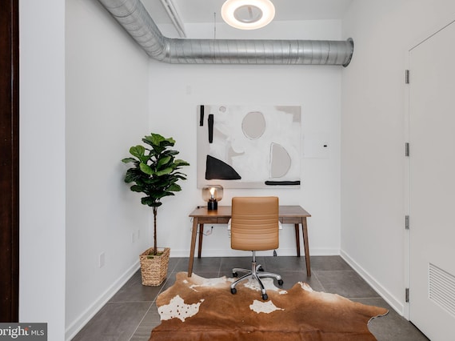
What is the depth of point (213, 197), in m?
3.309
